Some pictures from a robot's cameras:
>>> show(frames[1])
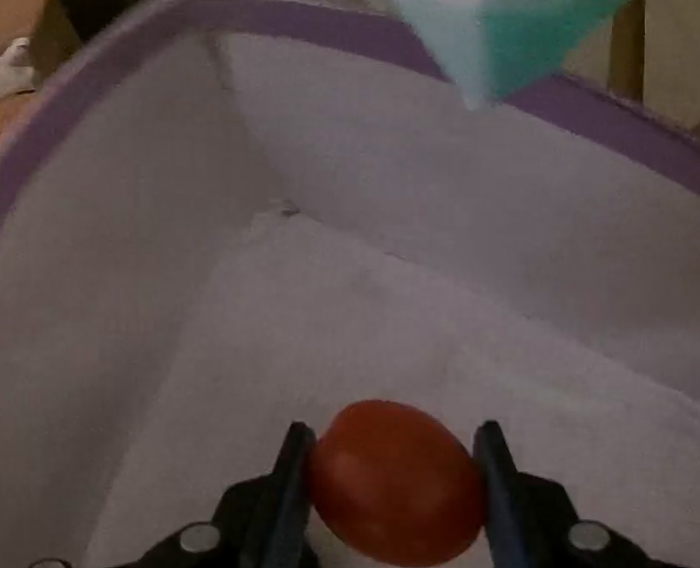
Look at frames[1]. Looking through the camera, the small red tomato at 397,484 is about 0.10 m away.
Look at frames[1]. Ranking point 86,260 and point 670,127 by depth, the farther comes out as point 86,260.
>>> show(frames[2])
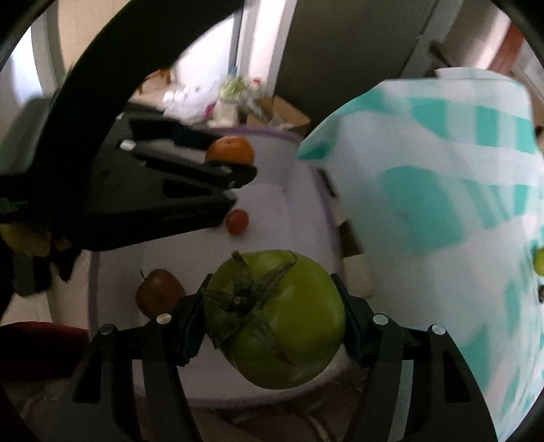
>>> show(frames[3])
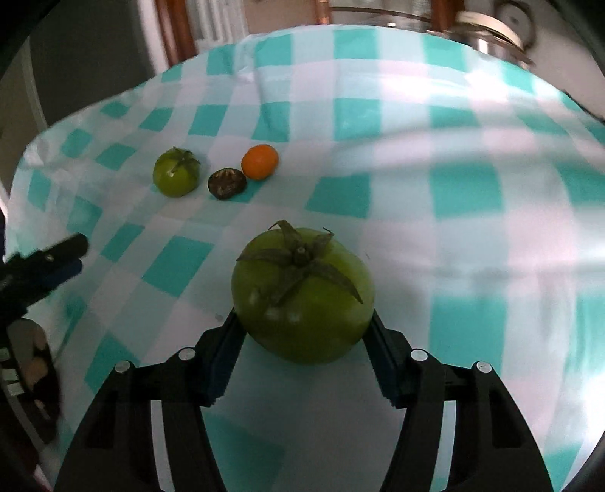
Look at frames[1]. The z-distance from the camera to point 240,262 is 0.21 m.
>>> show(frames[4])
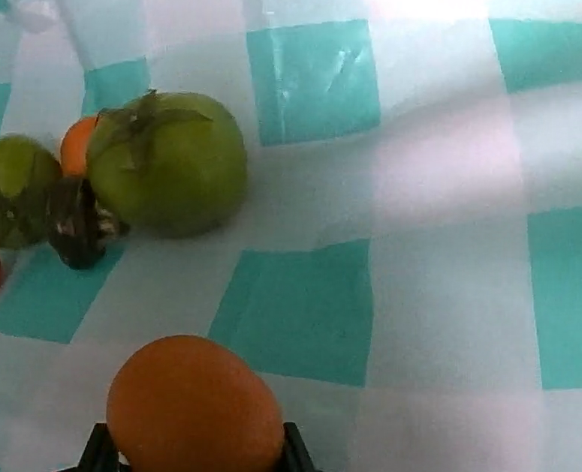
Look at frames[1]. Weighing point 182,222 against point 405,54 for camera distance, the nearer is point 405,54.
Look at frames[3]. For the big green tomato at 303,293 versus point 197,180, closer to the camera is the big green tomato at 303,293.
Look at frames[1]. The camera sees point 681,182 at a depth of 0.10 m.
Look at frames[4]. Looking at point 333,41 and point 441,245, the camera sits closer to point 441,245.
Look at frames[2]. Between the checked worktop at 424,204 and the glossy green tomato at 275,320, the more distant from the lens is the checked worktop.
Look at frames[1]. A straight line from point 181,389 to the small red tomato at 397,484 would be 0.12 m long.
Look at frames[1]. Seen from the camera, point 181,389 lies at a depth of 0.19 m.
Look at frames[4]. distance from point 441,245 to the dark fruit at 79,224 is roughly 0.14 m
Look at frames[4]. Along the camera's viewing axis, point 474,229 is 0.15 m out.
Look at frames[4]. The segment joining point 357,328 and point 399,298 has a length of 0.02 m.
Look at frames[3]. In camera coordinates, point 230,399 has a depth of 0.10 m.
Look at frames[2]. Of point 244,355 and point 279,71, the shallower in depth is point 244,355.
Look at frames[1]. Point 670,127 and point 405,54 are 0.06 m apart.
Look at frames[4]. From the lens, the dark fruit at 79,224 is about 0.18 m away.
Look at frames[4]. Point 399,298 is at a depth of 0.15 m.
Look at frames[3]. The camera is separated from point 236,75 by 0.26 m.
